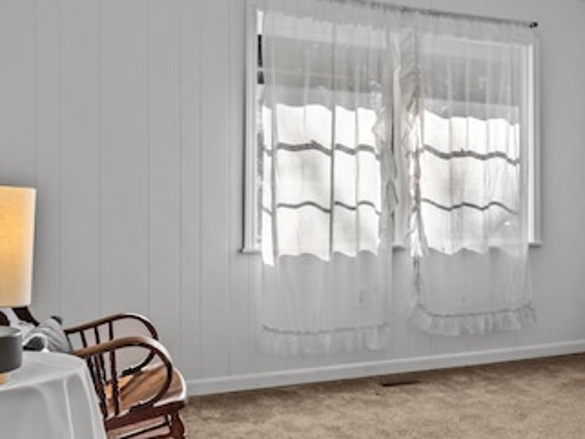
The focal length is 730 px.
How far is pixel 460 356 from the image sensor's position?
4.87m

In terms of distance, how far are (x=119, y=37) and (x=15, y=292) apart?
103 inches

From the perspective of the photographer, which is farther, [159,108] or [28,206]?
[159,108]

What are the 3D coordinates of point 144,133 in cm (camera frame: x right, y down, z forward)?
(-81, -47, 430)

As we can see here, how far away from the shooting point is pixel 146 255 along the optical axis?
4.28 m

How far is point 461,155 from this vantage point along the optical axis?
476 centimetres

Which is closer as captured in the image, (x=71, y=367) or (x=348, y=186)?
(x=71, y=367)

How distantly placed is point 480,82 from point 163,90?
2044 millimetres

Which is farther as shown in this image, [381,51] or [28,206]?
[381,51]

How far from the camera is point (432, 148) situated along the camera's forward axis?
4711 mm

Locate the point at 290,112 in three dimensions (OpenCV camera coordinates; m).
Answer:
(0.00, -0.63, 4.41)

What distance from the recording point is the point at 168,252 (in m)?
4.31

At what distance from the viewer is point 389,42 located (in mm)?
4657

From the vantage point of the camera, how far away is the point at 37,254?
411cm

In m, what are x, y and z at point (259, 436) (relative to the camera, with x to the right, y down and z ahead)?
(-0.15, 1.02, 3.46)

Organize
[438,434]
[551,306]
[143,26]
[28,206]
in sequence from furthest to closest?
1. [551,306]
2. [143,26]
3. [438,434]
4. [28,206]

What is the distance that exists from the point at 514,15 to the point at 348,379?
9.08 ft

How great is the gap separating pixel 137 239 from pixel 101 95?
805 millimetres

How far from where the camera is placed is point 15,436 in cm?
170

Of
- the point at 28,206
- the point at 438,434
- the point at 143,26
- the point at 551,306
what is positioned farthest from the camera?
the point at 551,306

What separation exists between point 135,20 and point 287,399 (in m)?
2.27

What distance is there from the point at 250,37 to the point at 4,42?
1289 millimetres

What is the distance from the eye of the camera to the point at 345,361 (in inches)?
182
